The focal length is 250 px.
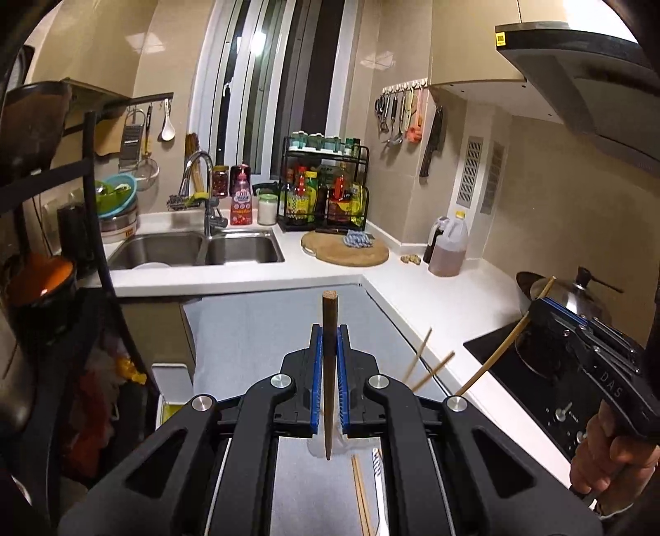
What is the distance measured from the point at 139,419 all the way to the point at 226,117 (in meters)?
1.35

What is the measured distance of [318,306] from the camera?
0.71 meters

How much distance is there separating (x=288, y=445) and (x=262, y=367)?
0.19m

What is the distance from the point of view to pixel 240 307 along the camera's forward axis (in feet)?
2.16

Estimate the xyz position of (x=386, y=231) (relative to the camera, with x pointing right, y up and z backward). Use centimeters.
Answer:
(24.7, 15.9, -107.8)

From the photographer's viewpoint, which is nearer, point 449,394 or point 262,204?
point 449,394

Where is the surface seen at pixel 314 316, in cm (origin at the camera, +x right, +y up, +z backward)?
(-4.2, -13.2, -67.1)

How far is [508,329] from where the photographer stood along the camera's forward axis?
0.60 metres

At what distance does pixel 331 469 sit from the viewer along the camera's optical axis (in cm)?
31.3

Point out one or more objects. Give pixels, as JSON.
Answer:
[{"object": "dark chopstick", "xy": [329, 371]}]

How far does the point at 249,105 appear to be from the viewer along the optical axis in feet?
3.39

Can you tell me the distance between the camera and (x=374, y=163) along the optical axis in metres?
1.11

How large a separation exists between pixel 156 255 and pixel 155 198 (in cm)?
27.7

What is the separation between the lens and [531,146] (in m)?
0.66

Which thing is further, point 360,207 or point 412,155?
point 360,207

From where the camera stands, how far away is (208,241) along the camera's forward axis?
0.98 meters

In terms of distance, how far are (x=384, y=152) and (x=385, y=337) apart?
0.81 m

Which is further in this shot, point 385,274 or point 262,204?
point 262,204
